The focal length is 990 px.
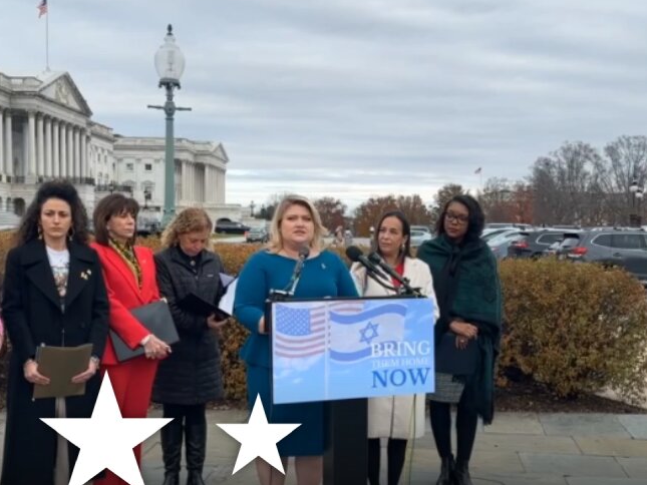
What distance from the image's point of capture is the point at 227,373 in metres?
9.37

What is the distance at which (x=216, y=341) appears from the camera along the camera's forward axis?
668cm

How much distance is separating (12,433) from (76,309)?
0.76 m

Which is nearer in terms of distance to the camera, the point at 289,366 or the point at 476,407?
the point at 289,366

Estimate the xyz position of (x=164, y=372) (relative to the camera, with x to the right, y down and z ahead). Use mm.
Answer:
(-1048, 854, 6486)

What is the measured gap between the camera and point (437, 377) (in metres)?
6.39

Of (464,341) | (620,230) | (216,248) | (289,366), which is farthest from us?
(620,230)

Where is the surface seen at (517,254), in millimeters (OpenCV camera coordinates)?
(5709, 342, 29151)

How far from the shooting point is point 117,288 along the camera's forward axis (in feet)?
19.9

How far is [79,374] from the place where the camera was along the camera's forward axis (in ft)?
17.9

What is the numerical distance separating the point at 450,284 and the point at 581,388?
11.4 ft

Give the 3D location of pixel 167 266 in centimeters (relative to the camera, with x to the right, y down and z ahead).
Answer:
(-104, 16, 655)

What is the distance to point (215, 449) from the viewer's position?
7858 millimetres

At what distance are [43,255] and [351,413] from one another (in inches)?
76.8

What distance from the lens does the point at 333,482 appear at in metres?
4.99

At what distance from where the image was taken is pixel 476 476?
697 centimetres

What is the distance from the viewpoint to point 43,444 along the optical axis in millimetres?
5467

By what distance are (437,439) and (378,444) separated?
59cm

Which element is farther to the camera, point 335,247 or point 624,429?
point 335,247

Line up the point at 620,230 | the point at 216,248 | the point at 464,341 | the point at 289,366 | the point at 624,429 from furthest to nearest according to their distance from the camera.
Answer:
the point at 620,230 > the point at 216,248 > the point at 624,429 > the point at 464,341 > the point at 289,366

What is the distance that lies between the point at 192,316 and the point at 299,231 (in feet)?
4.76

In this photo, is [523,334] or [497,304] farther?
[523,334]

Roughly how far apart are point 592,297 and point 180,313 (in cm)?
438
